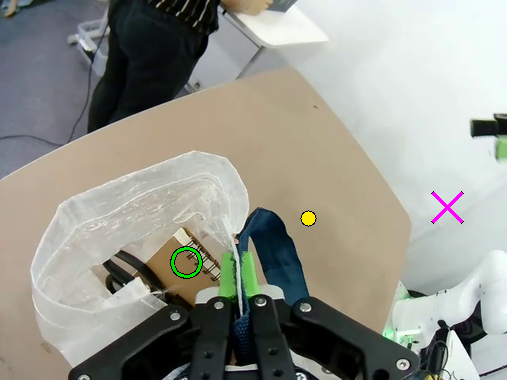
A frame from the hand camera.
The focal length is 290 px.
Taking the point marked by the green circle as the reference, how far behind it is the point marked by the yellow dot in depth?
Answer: 34.5 cm
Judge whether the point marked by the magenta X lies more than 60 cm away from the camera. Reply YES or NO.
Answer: YES
